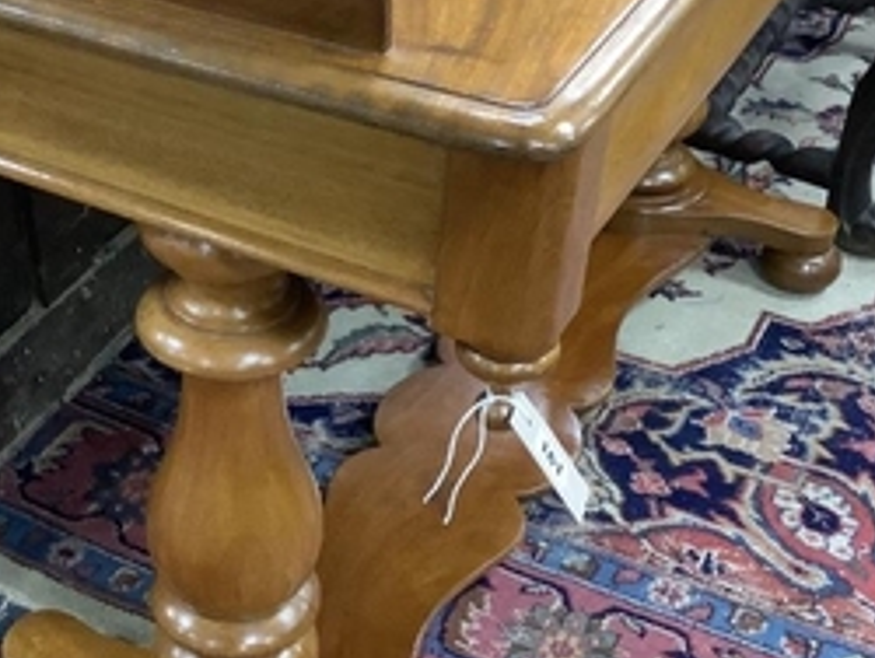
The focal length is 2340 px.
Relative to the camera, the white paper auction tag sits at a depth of 1.54 meters.
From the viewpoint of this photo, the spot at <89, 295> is 2.09 meters away.
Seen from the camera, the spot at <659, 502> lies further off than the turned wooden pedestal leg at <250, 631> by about 0.46 meters.
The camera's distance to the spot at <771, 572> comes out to 2.04 meters.
